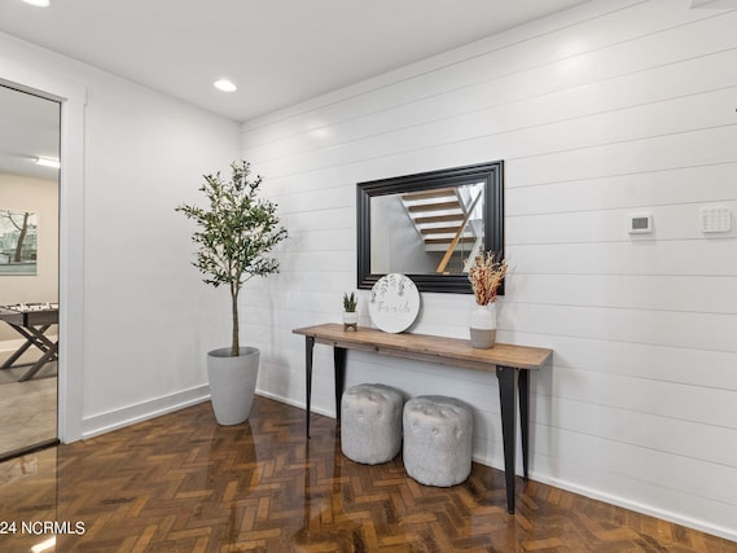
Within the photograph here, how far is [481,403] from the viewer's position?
8.20ft

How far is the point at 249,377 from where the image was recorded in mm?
3192

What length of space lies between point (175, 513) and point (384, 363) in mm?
1571

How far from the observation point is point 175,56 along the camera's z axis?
2.82 m

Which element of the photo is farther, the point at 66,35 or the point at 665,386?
the point at 66,35

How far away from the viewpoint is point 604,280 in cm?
207

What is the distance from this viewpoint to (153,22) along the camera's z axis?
8.02ft

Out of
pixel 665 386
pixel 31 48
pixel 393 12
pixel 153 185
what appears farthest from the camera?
pixel 153 185

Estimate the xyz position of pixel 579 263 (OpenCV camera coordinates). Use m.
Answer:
(1.21, -0.07, 2.14)

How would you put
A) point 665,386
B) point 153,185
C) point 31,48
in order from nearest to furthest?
point 665,386
point 31,48
point 153,185

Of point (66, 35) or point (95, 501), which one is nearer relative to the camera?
point (95, 501)

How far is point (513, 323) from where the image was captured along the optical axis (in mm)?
2371

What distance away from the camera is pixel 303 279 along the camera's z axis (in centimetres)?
352

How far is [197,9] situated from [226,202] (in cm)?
164

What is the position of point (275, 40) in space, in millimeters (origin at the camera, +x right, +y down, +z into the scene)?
(-617, -1575, 2596)

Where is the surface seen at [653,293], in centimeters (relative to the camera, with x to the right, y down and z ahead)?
(148, 9, 193)

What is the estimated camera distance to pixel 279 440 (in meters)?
2.86

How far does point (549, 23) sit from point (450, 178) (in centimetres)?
104

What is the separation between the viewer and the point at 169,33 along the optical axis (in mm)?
2547

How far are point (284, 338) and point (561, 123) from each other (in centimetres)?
284

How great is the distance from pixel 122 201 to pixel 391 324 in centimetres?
238

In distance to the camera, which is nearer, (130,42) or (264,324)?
(130,42)

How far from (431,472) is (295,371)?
1.73 meters
